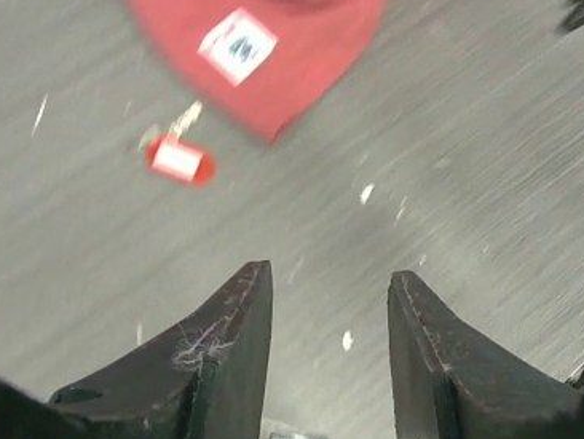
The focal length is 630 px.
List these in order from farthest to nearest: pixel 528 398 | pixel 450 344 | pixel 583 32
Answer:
pixel 583 32
pixel 450 344
pixel 528 398

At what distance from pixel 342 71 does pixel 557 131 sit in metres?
0.18

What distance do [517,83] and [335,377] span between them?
0.885 ft

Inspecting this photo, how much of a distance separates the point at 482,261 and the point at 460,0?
0.22 m

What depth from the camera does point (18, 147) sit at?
17.68 inches

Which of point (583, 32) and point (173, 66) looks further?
point (583, 32)

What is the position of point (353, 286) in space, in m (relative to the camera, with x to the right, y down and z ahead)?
(0.043, 0.047, 0.436)

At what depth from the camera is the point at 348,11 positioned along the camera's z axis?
1.551 ft

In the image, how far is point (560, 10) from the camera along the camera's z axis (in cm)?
50.6

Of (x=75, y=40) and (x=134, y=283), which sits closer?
(x=134, y=283)

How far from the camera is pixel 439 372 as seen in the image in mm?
83

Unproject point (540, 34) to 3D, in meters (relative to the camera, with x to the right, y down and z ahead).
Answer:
(0.205, -0.153, 0.499)

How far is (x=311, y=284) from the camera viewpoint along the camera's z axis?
434mm

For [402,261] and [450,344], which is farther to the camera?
[402,261]

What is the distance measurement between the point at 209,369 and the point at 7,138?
41.7cm

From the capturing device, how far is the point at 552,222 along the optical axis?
45.6 centimetres

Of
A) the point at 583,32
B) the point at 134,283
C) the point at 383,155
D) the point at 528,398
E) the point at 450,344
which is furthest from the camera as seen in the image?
the point at 583,32

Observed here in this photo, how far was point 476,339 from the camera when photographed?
9.5cm

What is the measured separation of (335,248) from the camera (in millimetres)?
442

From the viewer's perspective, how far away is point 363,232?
1.464 ft

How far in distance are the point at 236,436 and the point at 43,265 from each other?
36.0 cm

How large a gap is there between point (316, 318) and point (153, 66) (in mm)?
221

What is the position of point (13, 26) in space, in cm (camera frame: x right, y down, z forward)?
(-20.5, -14.3, 47.3)
